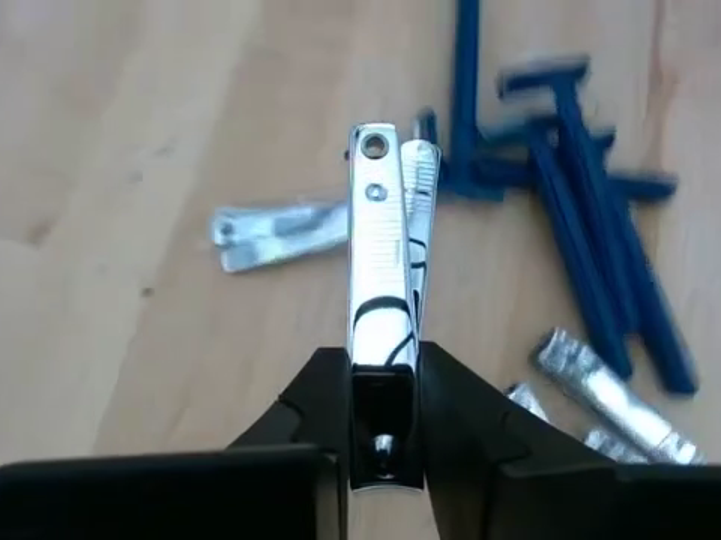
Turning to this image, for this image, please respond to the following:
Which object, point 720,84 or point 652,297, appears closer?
point 652,297

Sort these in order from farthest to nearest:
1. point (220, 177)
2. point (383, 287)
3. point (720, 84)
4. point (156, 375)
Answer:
point (720, 84)
point (220, 177)
point (156, 375)
point (383, 287)

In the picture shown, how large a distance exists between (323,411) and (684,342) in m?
0.19

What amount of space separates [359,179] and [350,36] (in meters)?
0.16

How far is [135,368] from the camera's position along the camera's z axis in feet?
0.59

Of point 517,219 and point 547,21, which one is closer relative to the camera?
point 517,219

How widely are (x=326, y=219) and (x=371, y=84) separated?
73 millimetres

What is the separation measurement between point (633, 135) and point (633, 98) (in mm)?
21

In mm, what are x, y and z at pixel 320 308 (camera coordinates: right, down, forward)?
(-16, 15, 193)

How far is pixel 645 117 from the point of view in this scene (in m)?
0.23

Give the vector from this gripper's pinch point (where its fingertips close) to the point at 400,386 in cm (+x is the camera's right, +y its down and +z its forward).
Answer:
(0.2, 0.1, -2.0)

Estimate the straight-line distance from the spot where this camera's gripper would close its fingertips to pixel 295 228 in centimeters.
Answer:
9.9

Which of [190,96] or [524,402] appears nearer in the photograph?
[524,402]

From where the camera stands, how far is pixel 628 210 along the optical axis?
216mm

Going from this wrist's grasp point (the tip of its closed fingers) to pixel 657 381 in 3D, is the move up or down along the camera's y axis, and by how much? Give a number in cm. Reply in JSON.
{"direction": "down", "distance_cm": 2.4}

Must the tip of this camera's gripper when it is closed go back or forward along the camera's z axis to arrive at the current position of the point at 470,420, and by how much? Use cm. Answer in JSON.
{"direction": "back", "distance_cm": 4.0}

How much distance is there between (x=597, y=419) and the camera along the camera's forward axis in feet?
0.62

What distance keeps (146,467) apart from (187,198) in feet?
0.59

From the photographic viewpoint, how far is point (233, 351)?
18.5 centimetres

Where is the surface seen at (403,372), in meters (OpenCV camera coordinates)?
(0.008, 0.019, 0.090)

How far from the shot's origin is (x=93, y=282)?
18.7 centimetres

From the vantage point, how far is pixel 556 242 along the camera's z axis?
208 mm

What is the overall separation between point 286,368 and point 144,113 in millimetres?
128

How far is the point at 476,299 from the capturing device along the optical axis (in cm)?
19.9

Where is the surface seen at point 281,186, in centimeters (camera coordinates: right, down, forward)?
(-3.4, -3.5, 20.6)

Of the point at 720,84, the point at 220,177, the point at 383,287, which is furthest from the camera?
the point at 720,84

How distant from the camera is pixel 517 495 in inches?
2.10
